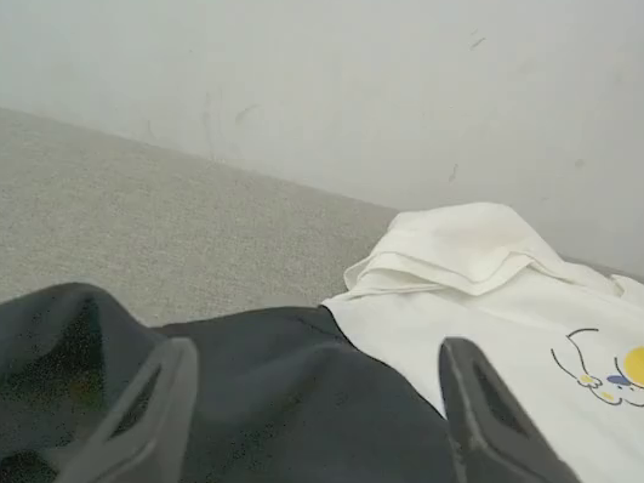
[request] What's the distance to point (117,461) from the camera position? Roughly is fine. Don't use digits.
[reply] Seventy-five millimetres
[request] Next, the distance between point (90,16) and point (95,56). Roughly is fine. Don't use digits.
[reply] Thirty-eight millimetres
[request] Guess how far point (623,67) is from the lens. Roughly is fine. Don't use digits.
[reply] Five hundred seventy-eight millimetres
[request] Compared with point (218,80), is point (192,476) farther from the camera?
[reply] No
[request] hey which is further back, point (334,277) or point (90,16)
[reply] Point (90,16)
